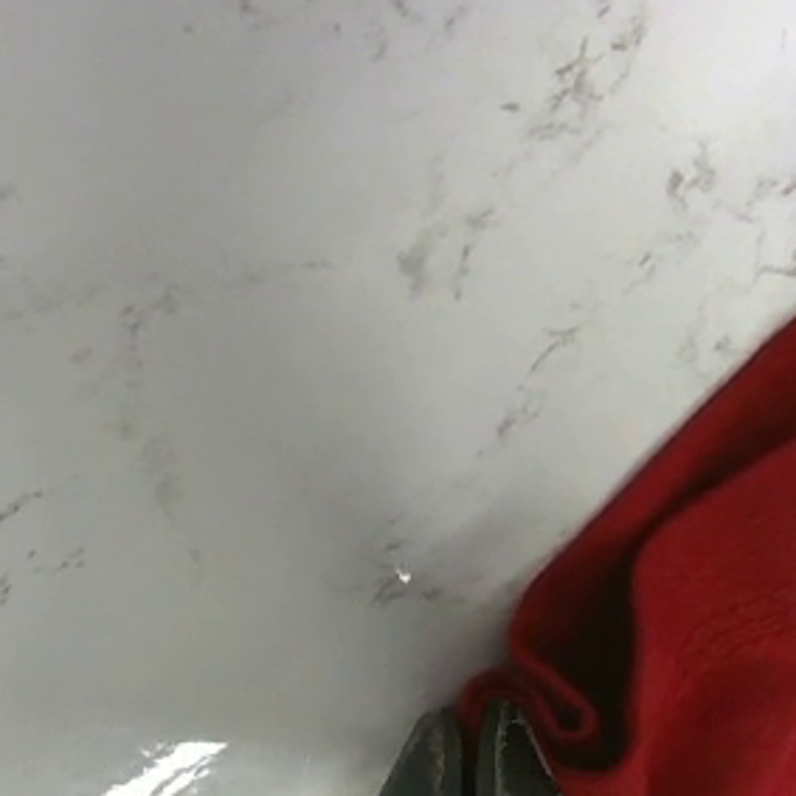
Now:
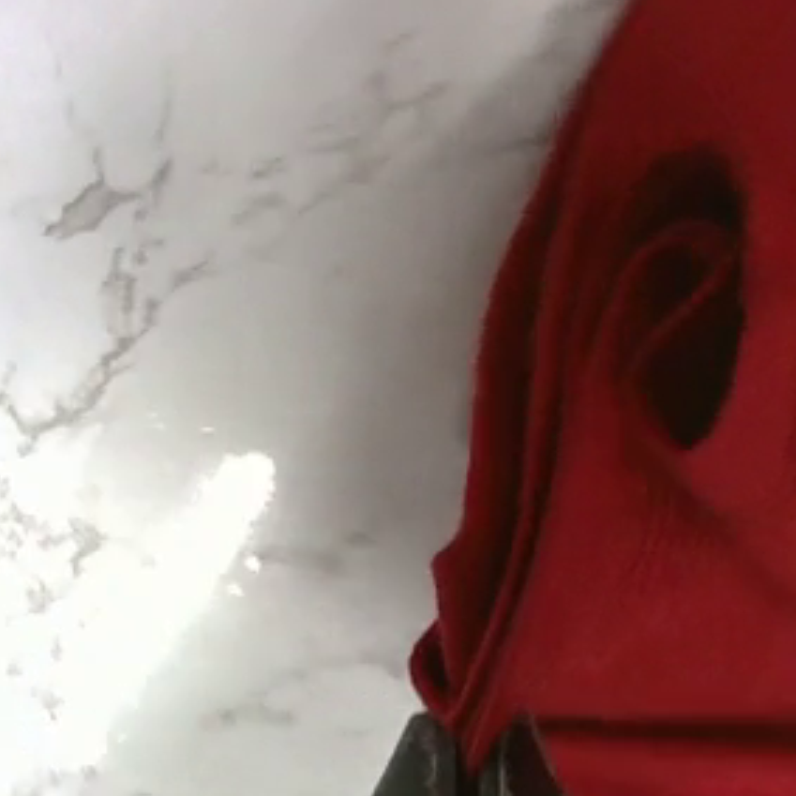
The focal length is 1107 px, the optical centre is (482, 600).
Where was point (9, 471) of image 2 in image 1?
out of view
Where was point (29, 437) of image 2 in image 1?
out of view
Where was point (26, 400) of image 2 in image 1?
out of view
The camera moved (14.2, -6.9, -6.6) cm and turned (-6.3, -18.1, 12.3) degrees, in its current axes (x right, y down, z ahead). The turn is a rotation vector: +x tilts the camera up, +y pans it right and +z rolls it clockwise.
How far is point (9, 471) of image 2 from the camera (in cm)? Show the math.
Match in image 1: out of view, so can't triangulate
Depth by eye ≈ 17.0 cm
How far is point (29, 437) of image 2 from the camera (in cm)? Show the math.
Match in image 1: out of view, so can't triangulate
Depth by eye ≈ 16.8 cm
